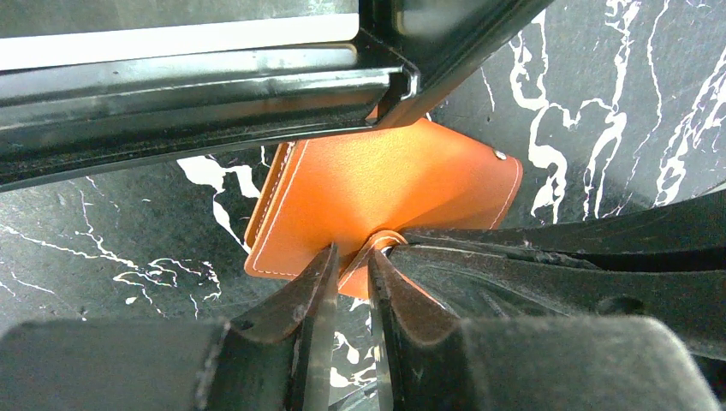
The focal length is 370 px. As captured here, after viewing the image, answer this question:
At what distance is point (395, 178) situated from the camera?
0.456ft

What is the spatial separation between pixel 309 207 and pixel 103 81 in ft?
0.238

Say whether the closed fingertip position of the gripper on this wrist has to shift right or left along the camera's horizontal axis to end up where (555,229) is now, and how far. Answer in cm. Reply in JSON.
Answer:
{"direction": "right", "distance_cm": 6.6}

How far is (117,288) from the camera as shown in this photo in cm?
13.7

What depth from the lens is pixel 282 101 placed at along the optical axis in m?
0.085

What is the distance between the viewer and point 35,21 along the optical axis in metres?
0.072

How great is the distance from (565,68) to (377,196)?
10.7cm

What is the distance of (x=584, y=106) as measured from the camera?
18.1cm

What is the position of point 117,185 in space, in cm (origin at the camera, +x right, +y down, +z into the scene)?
(-7.8, -0.8, 11.9)

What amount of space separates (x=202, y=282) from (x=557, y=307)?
0.417 feet

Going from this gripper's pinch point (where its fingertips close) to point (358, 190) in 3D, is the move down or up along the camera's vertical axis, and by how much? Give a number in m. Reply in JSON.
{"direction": "up", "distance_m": 0.025}

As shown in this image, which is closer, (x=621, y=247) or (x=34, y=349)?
(x=34, y=349)

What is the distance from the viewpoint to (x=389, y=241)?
0.483 feet

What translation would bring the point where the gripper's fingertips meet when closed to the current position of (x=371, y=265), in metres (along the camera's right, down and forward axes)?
(0.008, 0.003, -0.014)

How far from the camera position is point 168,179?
12.4cm

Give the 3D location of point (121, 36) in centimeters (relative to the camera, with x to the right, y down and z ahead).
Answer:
(-5.0, -3.7, 7.8)

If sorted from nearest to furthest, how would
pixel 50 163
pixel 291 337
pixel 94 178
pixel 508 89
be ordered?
pixel 291 337 < pixel 50 163 < pixel 94 178 < pixel 508 89

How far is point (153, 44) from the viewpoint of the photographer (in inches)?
3.17

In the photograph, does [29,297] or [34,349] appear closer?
[34,349]

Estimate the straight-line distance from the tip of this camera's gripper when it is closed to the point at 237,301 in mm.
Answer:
55

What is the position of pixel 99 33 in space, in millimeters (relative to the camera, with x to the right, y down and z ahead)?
(-54, -37, 76)

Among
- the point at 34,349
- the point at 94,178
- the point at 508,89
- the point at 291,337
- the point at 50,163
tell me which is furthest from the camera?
the point at 508,89

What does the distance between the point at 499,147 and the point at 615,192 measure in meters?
0.113

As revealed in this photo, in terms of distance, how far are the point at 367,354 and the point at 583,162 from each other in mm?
163

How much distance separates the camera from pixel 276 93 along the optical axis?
0.266 feet
